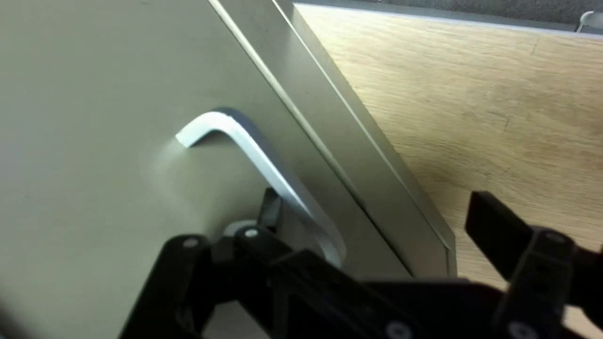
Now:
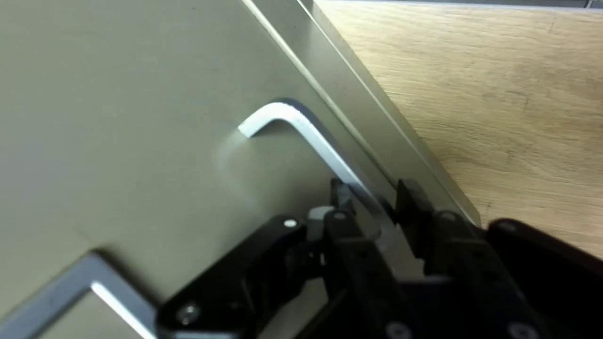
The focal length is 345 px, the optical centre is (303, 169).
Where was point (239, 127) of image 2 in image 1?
[176, 136]
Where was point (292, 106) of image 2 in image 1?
[231, 117]
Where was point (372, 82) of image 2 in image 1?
[349, 93]
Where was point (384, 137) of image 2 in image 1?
[355, 152]
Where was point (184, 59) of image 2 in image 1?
[116, 58]
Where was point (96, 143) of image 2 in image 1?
out of view
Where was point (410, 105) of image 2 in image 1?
[388, 119]
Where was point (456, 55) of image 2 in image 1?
[437, 71]
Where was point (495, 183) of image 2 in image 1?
hidden
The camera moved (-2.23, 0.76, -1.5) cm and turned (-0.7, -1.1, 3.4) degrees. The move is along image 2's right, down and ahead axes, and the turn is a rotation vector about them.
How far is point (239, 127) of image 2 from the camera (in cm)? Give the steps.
Match in image 1: (176, 136)
Lens distortion: small
Without the rotation = (176, 136) rotated by (0.7, 1.1, -3.4) degrees = (181, 139)
Shift in x = 181 - 239 = -58 px
Pixels from centre = 181 - 303 = -122 px
Depth = (focal length × move right - pixels from centre × move ahead) / shift = (345 × (-2.23) - (-122) × (-1.5)) / (-58) = (-769.35 - 183) / (-58) = -952.35 / (-58) = 16.4 cm
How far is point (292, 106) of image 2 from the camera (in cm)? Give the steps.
Match in image 1: (231, 117)
Lens distortion: small
Without the rotation = (231, 117) rotated by (0.7, 1.1, -3.4) degrees = (235, 117)
Shift in x = 235 - 292 = -57 px
Pixels from centre = 235 - 303 = -68 px
Depth = (focal length × move right - pixels from centre × move ahead) / shift = (345 × (-2.23) - (-68) × (-1.5)) / (-57) = (-769.35 - 102) / (-57) = -871.35 / (-57) = 15.3 cm
